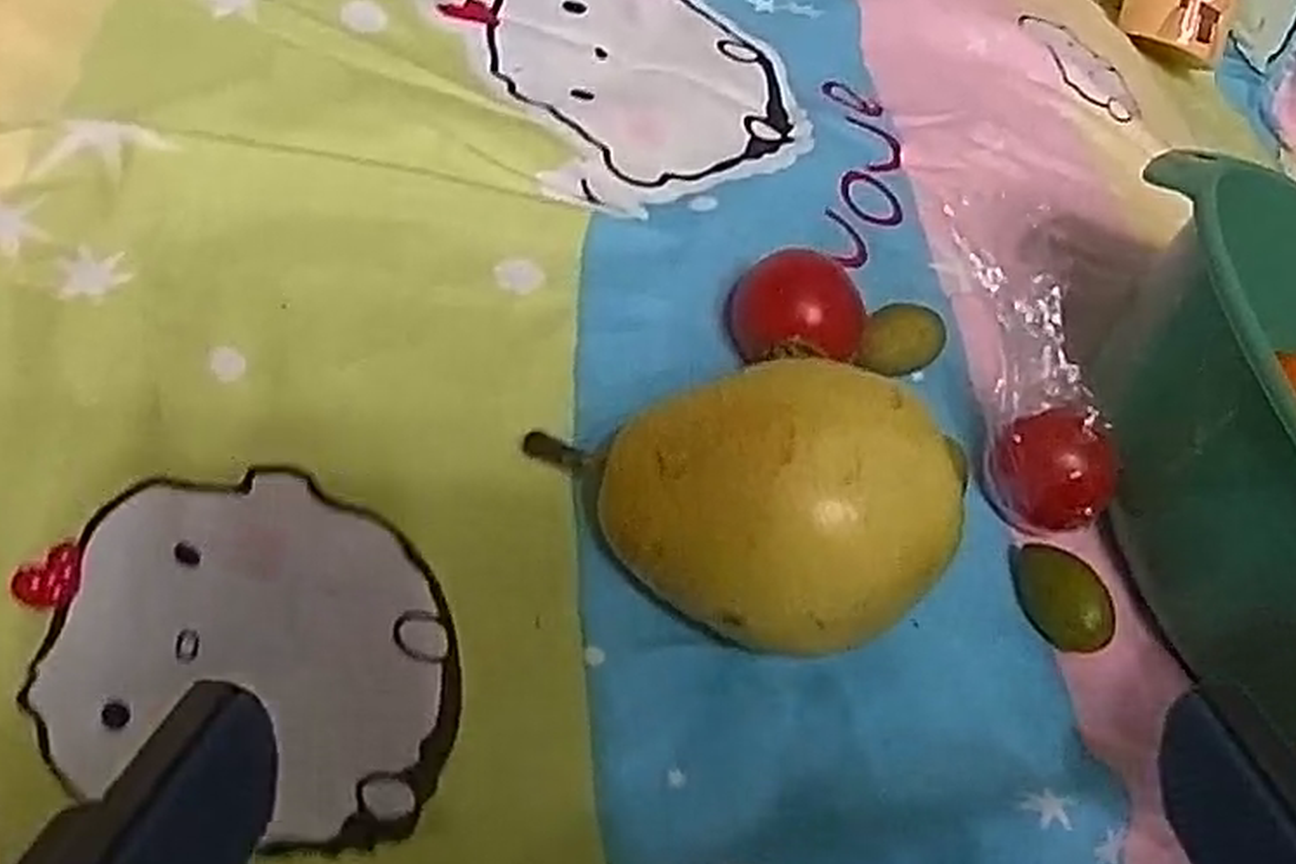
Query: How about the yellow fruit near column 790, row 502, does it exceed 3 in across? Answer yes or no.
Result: No.
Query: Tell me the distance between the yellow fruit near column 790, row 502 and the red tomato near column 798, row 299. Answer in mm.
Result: 77 mm.
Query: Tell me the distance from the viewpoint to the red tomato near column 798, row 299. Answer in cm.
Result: 24.0 cm.
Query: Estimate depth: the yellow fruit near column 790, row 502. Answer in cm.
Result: 17.3 cm.
